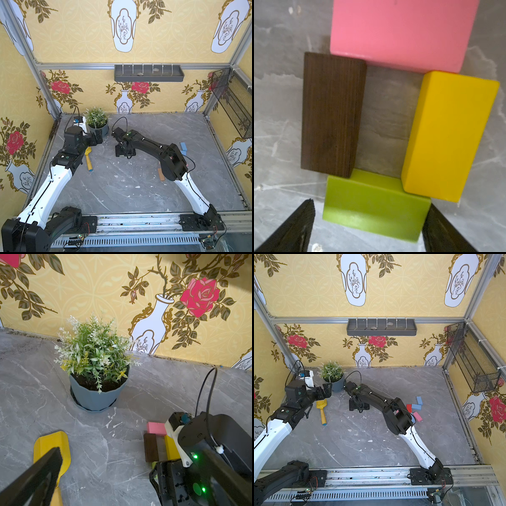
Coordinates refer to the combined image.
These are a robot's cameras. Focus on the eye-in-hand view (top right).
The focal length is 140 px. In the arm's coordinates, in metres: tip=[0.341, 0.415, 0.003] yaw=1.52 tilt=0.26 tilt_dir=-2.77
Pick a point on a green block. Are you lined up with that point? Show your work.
Green block: pixel (374, 209)
Where the gripper would land: (364, 207)
Gap right in the picture ≈ 0.006 m
Gap up in the picture ≈ 0.012 m
Picture right, in the arm's axes = (cos(yaw), sin(yaw)) = (cos(1.52), sin(1.52)) = (0.051, 0.999)
Picture up, in the arm's axes = (-sin(yaw), cos(yaw)) = (-0.999, 0.051)
Move = gap right × picture right + gap up × picture up = 0.006 × (0.051, 0.999) + 0.012 × (-0.999, 0.051) = (-0.012, 0.007) m
Goal = tip + move = (0.341, 0.415) + (-0.012, 0.007) = (0.329, 0.422) m
Length of the move = √((-0.012)² + 0.007²) = 0.014 m
Lined up (within 0.02 m)? 0.014 < 0.02, so yes
